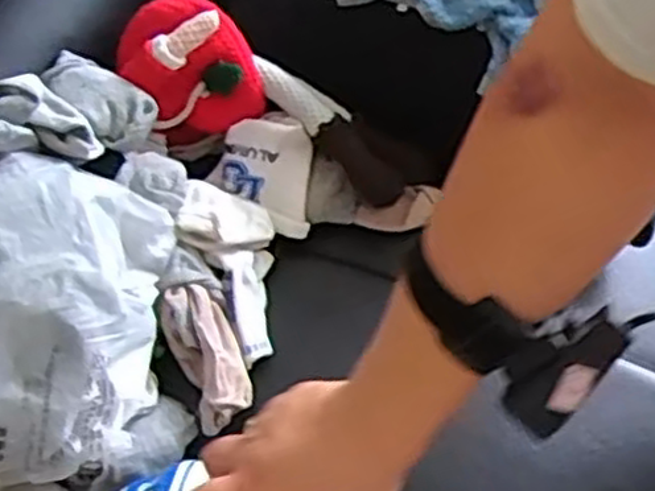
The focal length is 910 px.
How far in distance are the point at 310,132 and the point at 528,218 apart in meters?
0.361

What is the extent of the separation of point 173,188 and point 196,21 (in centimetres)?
12.5

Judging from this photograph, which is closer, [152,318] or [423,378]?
[423,378]

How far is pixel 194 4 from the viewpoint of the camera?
2.269ft

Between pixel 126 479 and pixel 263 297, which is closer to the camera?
pixel 126 479

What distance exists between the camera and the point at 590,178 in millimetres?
369

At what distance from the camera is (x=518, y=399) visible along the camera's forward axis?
43.6 centimetres

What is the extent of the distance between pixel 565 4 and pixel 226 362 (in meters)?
0.358

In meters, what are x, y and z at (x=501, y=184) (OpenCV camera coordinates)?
(0.070, -0.025, 0.371)

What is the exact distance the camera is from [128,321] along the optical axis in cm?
58.0

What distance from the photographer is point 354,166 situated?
731 millimetres

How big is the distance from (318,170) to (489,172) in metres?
0.356

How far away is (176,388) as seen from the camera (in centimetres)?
64.6

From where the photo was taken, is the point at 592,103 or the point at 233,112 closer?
the point at 592,103

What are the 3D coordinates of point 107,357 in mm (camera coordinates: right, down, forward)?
(-139, 70, 566)

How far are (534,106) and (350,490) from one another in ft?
0.705

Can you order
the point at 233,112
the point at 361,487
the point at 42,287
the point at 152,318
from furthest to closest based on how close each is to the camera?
the point at 233,112 → the point at 152,318 → the point at 42,287 → the point at 361,487

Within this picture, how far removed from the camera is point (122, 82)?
26.16 inches

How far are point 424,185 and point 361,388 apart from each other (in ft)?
1.025

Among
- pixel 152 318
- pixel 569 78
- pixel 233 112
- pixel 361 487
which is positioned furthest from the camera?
pixel 233 112

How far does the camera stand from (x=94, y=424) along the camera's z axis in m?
0.563

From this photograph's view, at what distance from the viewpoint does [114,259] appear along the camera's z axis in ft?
1.943

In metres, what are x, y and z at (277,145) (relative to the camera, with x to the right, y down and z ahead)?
(-0.039, -0.078, 0.710)
